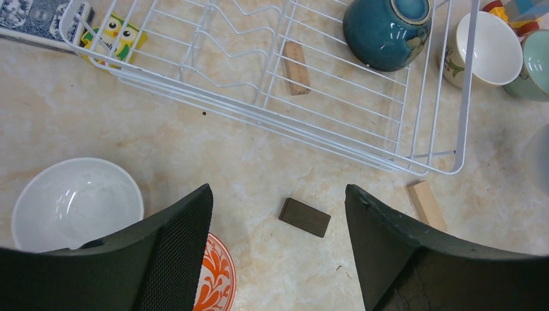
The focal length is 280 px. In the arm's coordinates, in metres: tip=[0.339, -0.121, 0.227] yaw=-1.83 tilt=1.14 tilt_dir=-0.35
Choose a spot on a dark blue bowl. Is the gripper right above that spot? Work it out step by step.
Dark blue bowl: at (386, 24)
Going straight down, the gripper lands at: (244, 212)
Gap right in the image ≈ 0.158 m
Gap up in the image ≈ 0.227 m
Image right, in the arm's axes = (cos(yaw), sin(yaw)) = (cos(-1.83), sin(-1.83)) = (-0.256, -0.967)
Image up, in the arm's axes = (-sin(yaw), cos(yaw)) = (0.967, -0.256)
Move = gap right · image right + gap up · image up = 0.158 · (-0.256, -0.967) + 0.227 · (0.967, -0.256) = (0.179, -0.211) m
Target = tip + move = (0.339, -0.121) + (0.179, -0.211) = (0.518, -0.332) m
Distance to move = √(0.179² + (-0.211)²) = 0.277 m
Lined up (within 0.02 m)? 0.277 ≥ 0.02, so no
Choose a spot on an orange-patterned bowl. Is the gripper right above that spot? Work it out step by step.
Orange-patterned bowl: at (216, 291)
Going straight down, the gripper lands at: (244, 212)
Gap right in the image ≈ -0.030 m
Gap up in the image ≈ -0.082 m
Image right, in the arm's axes = (cos(yaw), sin(yaw)) = (cos(-1.83), sin(-1.83)) = (-0.256, -0.967)
Image up, in the arm's axes = (-sin(yaw), cos(yaw)) = (0.967, -0.256)
Move = gap right · image right + gap up · image up = -0.030 · (-0.256, -0.967) + (-0.082) · (0.967, -0.256) = (-0.072, 0.050) m
Target = tip + move = (0.339, -0.121) + (-0.072, 0.050) = (0.267, -0.071) m
Distance to move = √((-0.072)² + 0.050²) = 0.088 m
Lined up (within 0.02 m)? 0.088 ≥ 0.02, so no
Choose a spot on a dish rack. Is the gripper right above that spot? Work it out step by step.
Dish rack: at (382, 118)
Going straight down, the gripper lands at: (244, 212)
Gap right in the image ≈ 0.198 m
Gap up in the image ≈ 0.142 m
Image right, in the arm's axes = (cos(yaw), sin(yaw)) = (cos(-1.83), sin(-1.83)) = (-0.256, -0.967)
Image up, in the arm's axes = (-sin(yaw), cos(yaw)) = (0.967, -0.256)
Move = gap right · image right + gap up · image up = 0.198 · (-0.256, -0.967) + 0.142 · (0.967, -0.256) = (0.087, -0.228) m
Target = tip + move = (0.339, -0.121) + (0.087, -0.228) = (0.426, -0.349) m
Distance to move = √(0.087² + (-0.228)²) = 0.244 m
Lined up (within 0.02 m)? 0.244 ≥ 0.02, so no
